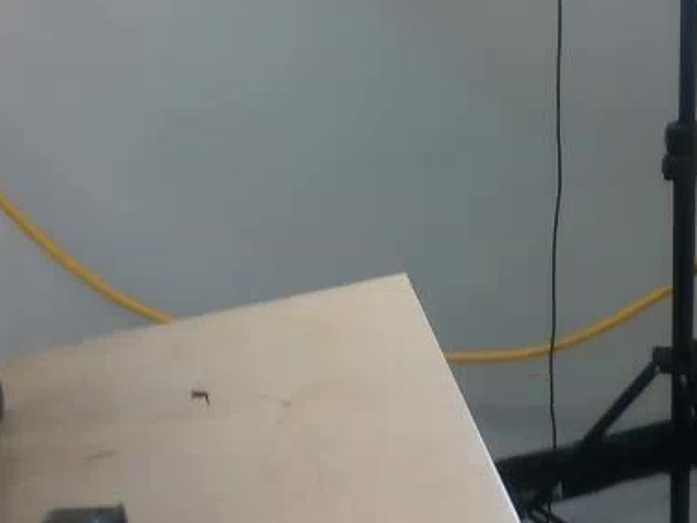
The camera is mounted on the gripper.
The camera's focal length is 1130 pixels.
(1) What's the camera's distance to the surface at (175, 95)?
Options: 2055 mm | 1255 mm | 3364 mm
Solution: 1255 mm
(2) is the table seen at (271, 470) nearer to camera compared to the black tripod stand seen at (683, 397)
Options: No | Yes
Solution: Yes
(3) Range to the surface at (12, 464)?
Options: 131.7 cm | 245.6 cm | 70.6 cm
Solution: 70.6 cm
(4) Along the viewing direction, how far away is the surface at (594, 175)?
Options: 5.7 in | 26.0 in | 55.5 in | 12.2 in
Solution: 55.5 in
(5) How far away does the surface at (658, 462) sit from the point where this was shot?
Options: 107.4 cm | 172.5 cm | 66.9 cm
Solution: 172.5 cm
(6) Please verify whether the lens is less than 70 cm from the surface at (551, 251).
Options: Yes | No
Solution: No
